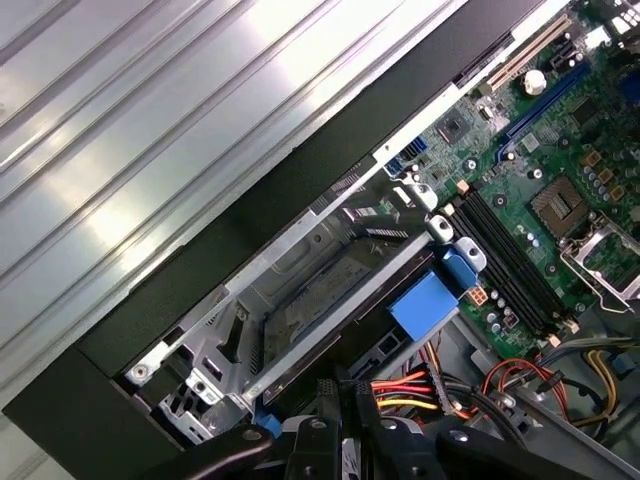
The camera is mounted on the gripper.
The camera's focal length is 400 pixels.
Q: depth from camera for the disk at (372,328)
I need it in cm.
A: 17.6
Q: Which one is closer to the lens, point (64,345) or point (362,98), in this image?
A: point (362,98)
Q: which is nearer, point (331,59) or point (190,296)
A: point (190,296)
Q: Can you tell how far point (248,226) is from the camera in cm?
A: 14.6
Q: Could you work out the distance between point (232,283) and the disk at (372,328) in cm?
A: 6.6
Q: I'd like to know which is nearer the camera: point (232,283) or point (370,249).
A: point (232,283)
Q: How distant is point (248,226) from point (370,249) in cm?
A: 12.5
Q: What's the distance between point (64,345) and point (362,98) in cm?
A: 30.3
